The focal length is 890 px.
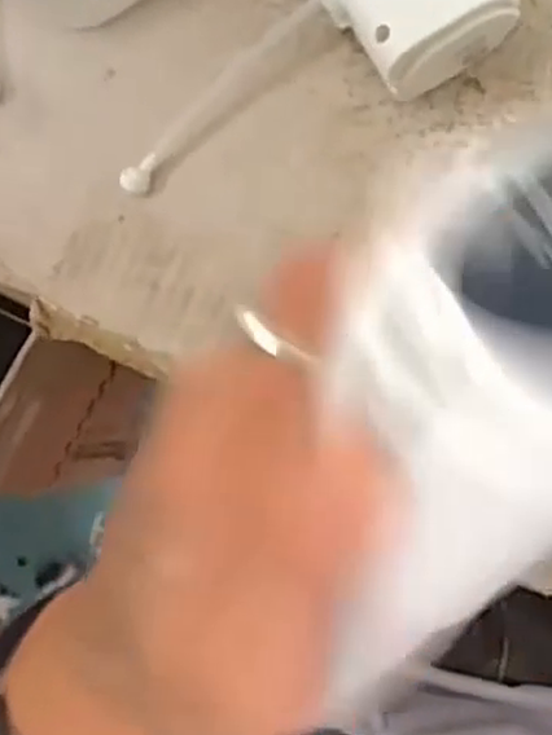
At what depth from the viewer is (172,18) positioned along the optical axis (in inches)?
16.37

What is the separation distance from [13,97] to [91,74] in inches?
1.59

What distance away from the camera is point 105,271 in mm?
418

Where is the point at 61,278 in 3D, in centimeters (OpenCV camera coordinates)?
(-9.9, -4.2, 42.0)

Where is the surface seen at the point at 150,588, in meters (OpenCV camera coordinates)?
(-0.027, 0.047, 0.201)

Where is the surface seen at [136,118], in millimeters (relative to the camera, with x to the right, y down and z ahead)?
(-67, -120, 423)

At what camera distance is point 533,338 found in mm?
136

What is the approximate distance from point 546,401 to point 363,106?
0.292 m

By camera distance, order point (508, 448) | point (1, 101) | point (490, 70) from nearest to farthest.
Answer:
point (508, 448)
point (490, 70)
point (1, 101)

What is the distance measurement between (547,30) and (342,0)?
4.03 inches

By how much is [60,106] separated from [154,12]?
2.53 inches

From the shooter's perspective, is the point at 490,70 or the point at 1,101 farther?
the point at 1,101

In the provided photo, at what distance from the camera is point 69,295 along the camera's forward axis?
1.372 feet

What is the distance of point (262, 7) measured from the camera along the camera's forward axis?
0.406 metres

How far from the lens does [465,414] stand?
0.142m

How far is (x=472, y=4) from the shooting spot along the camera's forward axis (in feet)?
1.101

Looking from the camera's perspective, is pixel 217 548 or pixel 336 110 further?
pixel 336 110

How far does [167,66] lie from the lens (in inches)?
16.52

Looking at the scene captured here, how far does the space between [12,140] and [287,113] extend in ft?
0.442

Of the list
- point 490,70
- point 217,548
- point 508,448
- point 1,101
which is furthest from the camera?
point 1,101

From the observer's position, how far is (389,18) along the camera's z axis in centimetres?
33.7

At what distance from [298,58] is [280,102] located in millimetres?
22

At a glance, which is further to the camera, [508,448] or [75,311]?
[75,311]
